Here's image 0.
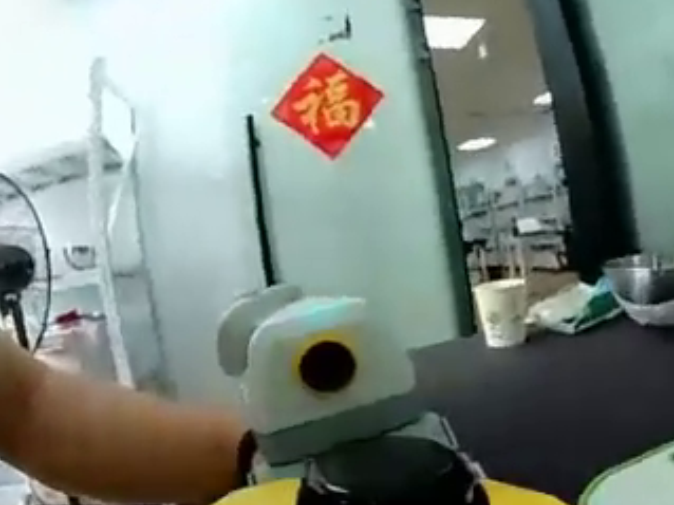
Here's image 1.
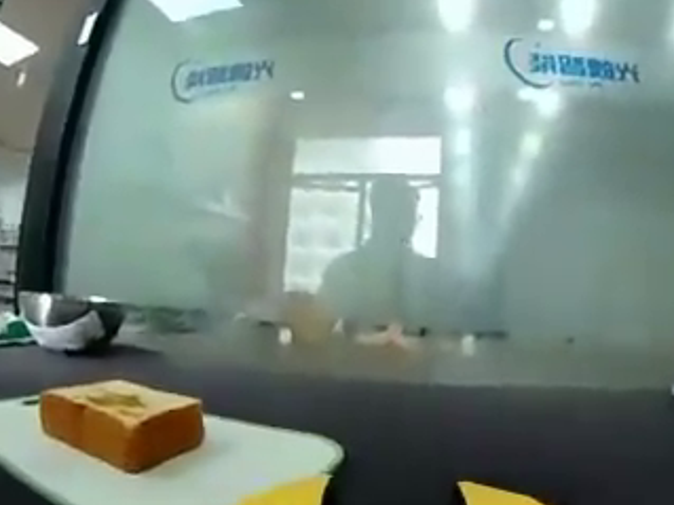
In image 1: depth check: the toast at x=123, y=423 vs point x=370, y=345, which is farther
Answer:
I'd go with point x=370, y=345.
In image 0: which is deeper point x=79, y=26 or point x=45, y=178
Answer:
Point x=79, y=26 is the more distant one.
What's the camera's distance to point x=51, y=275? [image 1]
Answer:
It's roughly 34.9 inches from the lens.
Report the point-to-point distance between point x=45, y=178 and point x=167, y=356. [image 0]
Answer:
About 22.7 inches apart.
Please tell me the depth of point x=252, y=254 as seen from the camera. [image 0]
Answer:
About 45.5 inches.
